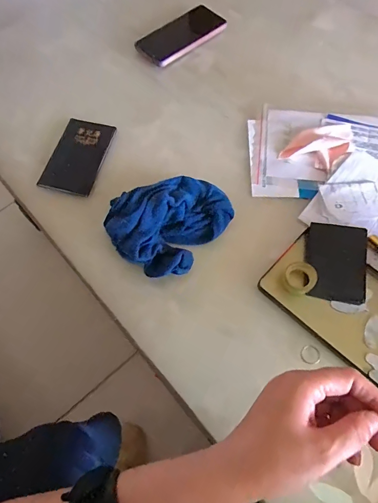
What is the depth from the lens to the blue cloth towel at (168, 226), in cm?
44.2
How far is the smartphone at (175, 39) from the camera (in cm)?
60.5
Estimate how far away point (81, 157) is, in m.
0.50
